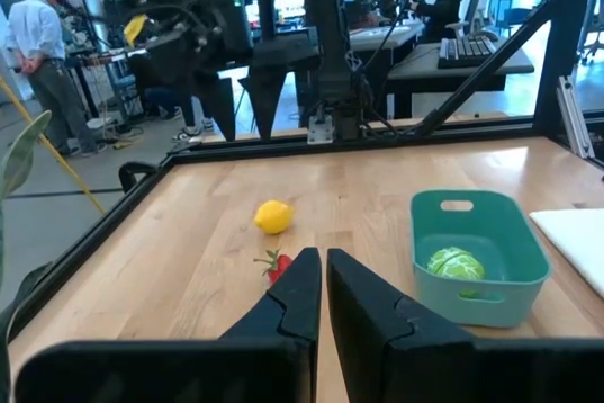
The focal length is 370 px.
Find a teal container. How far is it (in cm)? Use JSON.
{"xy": [472, 221], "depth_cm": 40.7}
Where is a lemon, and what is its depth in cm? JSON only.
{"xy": [275, 213], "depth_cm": 46.3}
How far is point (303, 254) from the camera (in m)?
0.102
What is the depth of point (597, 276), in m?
0.331
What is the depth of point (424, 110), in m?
1.023
